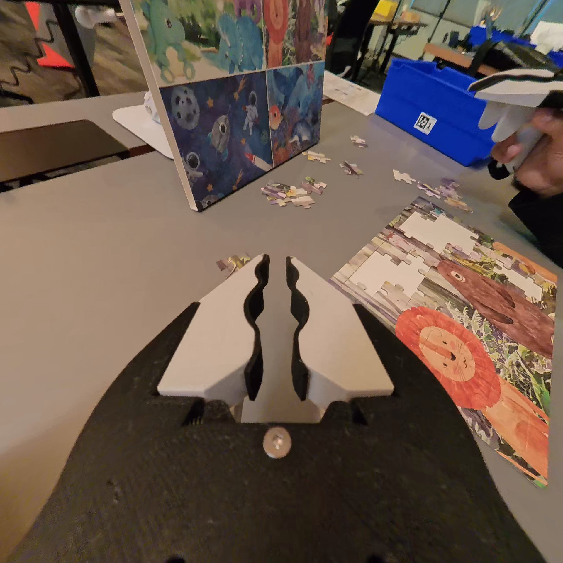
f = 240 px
Compare point (428,172) with point (493,426): which one is closer to the camera? Point (493,426)
What is the distance between the camera and point (266,412)? 16.5 centimetres
Which is the far one, point (83,68) or point (364,503)? Point (83,68)
Where along the depth axis is point (83,142), counting from the camera? 30.5 centimetres
Point (432,90) closer than 31 centimetres to the lens? (Y/N) N
